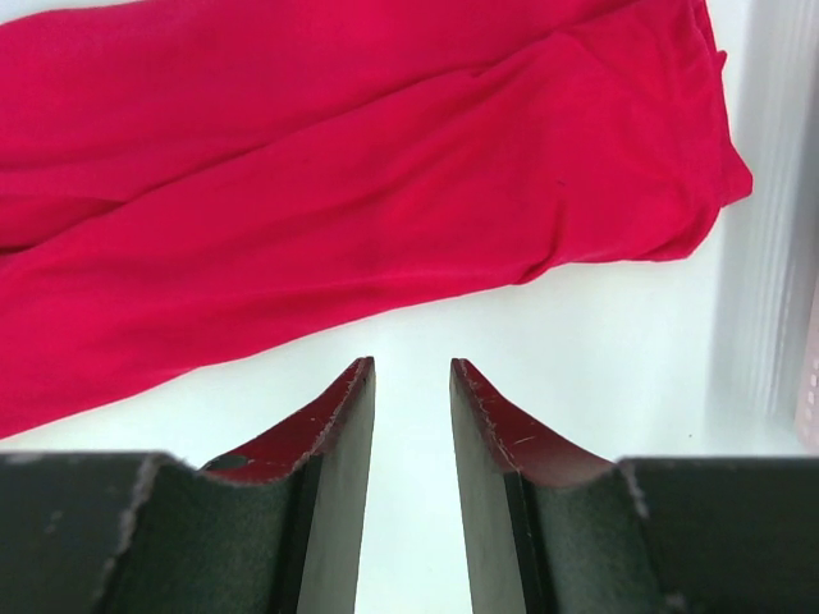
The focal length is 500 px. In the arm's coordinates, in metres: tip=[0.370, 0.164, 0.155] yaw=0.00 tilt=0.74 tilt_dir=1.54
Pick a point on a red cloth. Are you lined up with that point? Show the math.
Red cloth: pixel (243, 178)
Going straight down, the gripper lands at: (407, 306)
Offset right in the picture ≈ -0.082 m
Offset up in the picture ≈ 0.068 m
Picture right, in the arm's axes = (cos(yaw), sin(yaw)) = (cos(0.00), sin(0.00)) = (1.000, 0.000)
Picture up, in the arm's axes = (-sin(yaw), cos(yaw)) = (0.000, 1.000)
Move = offset right · picture right + offset up · picture up = -0.082 · (1.000, 0.000) + 0.068 · (0.000, 1.000) = (-0.082, 0.068) m
Target = tip + move = (0.370, 0.164) + (-0.082, 0.068) = (0.288, 0.232) m
Distance to move = √((-0.082)² + 0.068²) = 0.107 m
Lined up (within 0.02 m)? 0.107 ≥ 0.02, so no
